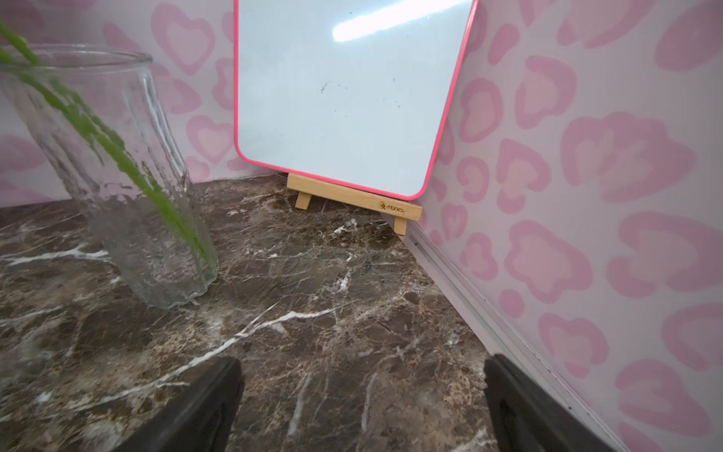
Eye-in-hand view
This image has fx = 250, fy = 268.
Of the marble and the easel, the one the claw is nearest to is the marble.
